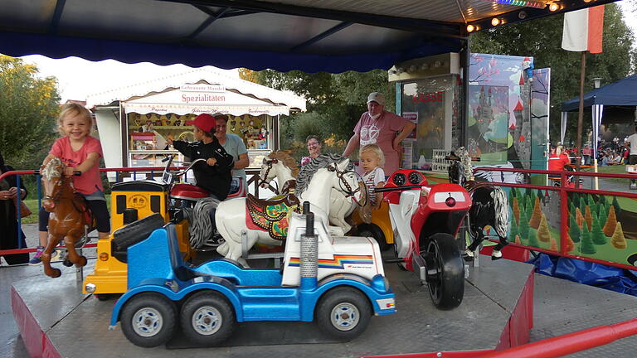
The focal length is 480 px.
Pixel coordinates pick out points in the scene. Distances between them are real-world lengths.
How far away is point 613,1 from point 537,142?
667 centimetres

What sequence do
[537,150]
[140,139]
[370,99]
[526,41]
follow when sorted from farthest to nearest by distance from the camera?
[526,41] > [140,139] > [537,150] > [370,99]

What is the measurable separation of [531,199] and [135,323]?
4814mm

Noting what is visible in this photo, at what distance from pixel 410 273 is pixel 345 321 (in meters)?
1.66

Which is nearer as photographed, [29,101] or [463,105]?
[463,105]

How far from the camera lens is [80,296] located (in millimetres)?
3752

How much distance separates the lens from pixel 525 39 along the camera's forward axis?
16.4 meters

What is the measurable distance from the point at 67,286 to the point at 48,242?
0.60 metres

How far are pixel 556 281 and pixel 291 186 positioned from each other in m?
3.16

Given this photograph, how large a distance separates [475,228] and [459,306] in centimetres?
94

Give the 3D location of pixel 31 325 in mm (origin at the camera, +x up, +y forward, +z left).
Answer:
(-1006, 3311, 1970)

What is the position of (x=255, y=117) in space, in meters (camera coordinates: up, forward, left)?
(1.76, 13.70, 1.80)

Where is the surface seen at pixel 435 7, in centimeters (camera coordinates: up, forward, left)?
(186, 523, -127)

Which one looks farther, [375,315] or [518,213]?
[518,213]

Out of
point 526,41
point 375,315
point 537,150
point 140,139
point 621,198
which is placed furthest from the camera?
point 526,41

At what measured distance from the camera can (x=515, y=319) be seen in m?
3.42

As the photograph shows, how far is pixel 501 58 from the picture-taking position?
380 inches

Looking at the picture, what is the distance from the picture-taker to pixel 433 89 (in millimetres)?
6355

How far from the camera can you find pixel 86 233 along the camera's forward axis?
3799 millimetres

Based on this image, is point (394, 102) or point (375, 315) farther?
point (394, 102)

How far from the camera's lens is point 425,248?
385cm

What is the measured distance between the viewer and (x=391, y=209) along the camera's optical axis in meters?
4.32

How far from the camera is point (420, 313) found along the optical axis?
3359 mm
